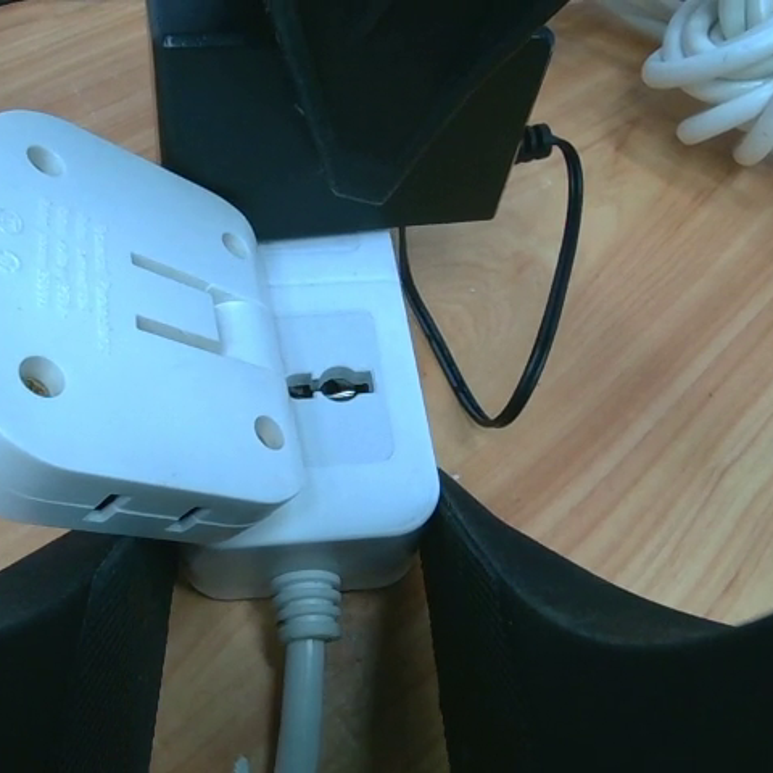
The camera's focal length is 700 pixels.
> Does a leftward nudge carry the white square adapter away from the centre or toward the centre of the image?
Away from the centre
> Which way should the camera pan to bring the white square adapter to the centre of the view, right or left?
Left
